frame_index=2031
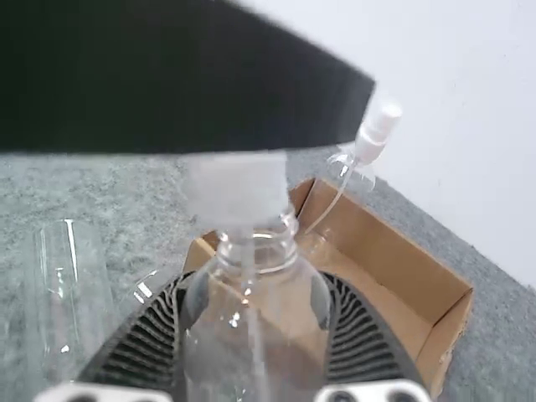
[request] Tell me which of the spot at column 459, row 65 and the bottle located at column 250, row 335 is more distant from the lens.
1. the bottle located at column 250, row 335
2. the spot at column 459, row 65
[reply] 2.
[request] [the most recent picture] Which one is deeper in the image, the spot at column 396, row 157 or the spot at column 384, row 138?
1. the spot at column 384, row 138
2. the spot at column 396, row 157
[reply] 2.
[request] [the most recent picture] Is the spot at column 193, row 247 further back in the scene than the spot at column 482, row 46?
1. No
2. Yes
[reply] 1.
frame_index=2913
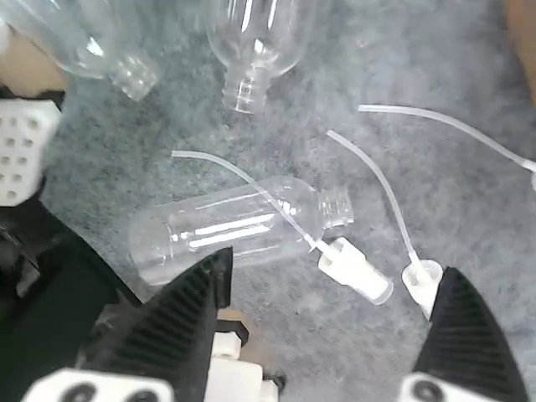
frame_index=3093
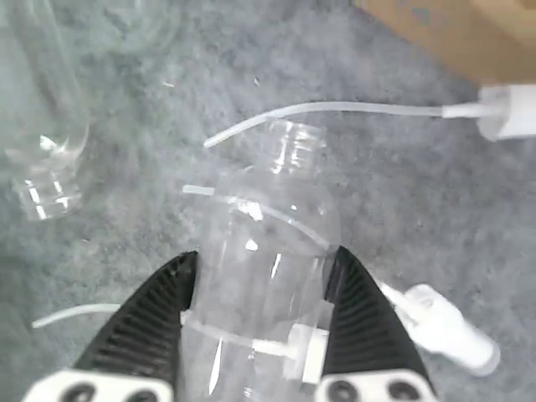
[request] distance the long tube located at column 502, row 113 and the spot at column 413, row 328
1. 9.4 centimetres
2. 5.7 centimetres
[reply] 1.
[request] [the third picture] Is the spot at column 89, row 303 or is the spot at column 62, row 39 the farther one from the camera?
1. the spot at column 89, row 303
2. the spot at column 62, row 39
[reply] 1.
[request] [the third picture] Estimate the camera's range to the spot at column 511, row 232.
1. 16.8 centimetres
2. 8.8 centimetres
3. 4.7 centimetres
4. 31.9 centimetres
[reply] 1.
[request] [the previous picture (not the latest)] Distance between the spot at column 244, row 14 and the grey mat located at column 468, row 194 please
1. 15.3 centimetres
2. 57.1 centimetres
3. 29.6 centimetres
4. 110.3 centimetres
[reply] 1.
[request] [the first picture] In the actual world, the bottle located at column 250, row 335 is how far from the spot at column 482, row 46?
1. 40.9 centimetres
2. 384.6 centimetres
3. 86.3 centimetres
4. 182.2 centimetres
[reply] 1.
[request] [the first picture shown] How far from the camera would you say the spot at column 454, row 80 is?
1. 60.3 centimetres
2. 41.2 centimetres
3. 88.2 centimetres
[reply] 2.
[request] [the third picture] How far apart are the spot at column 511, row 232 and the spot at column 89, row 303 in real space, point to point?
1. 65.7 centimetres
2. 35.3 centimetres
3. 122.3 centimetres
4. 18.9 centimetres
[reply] 4.
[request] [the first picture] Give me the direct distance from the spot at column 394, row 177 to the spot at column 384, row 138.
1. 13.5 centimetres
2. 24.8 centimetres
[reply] 2.
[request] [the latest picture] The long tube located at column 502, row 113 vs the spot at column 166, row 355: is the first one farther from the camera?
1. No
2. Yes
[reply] 2.
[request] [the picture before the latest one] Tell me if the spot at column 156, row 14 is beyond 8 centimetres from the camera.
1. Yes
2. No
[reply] 1.
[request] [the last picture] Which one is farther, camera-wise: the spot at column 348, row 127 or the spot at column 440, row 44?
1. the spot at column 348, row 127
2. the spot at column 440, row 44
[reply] 1.
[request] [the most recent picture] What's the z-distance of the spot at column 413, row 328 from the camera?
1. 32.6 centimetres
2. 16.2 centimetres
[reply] 2.
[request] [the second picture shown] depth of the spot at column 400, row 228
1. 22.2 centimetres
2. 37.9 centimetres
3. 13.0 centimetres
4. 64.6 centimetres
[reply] 1.
